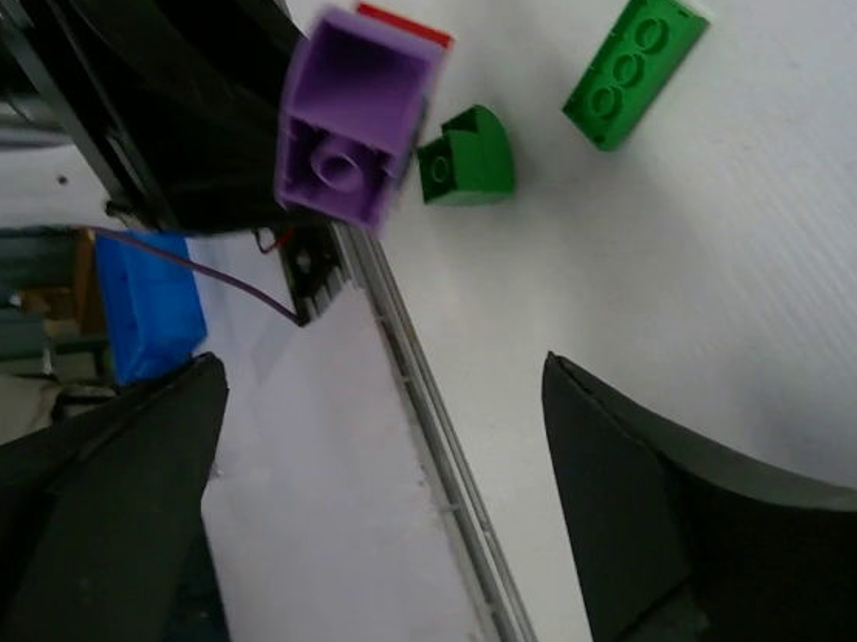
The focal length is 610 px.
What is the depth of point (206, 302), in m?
0.83
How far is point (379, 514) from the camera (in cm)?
47.3
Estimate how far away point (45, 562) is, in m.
0.07
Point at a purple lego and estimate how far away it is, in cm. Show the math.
Pixel: (359, 79)
Endpoints: (317, 209), (380, 23)
Size in pixels = sqrt((380 - 317)**2 + (209 - 23)**2) = 196 px
Real size ~ 5.1 cm
Distance = focal length * real size / size in pixels = 610 * 5.1 / 196 = 15.9 cm
